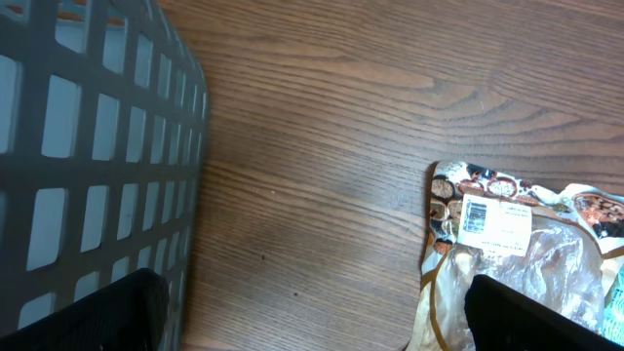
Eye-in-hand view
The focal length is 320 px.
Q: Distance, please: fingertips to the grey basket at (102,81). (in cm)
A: About 11.8 cm from the grey basket at (102,81).
